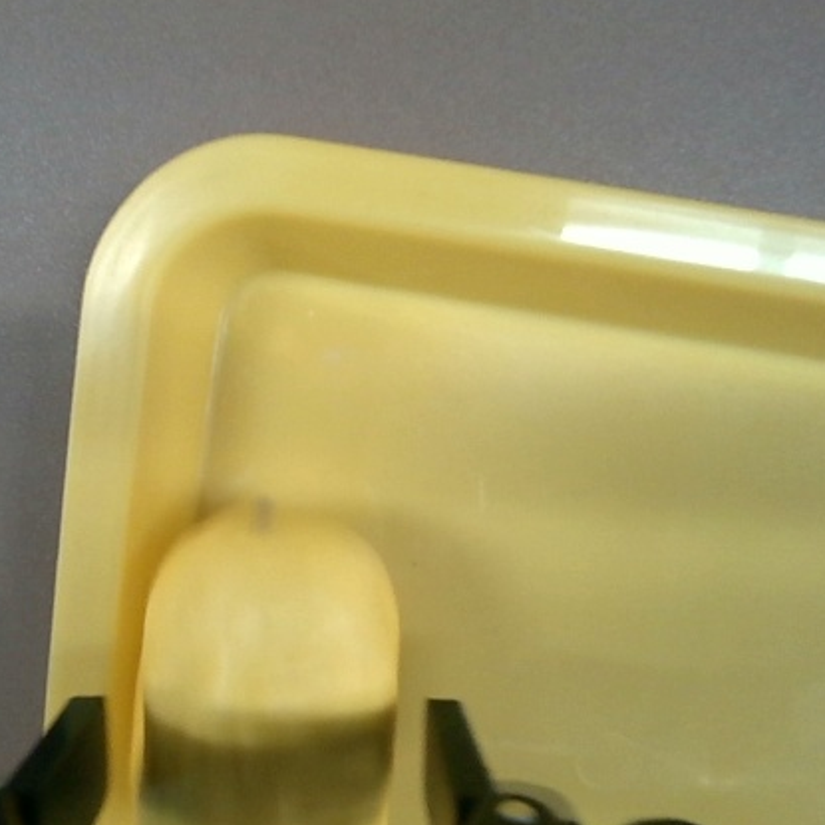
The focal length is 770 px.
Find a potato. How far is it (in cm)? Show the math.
Location: (267, 716)
Edges: (136, 710), (395, 734)
Size in the image = √((395 − 136)² + (734 − 710)²) = 260 px
Physical size ≈ 5.6 cm
Distance from the camera = focal length × physical size / size in the image = 770 × 5.6 / 260 = 16.6 cm
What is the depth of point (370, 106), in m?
0.174
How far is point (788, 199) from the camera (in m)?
0.175
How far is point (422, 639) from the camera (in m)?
0.198
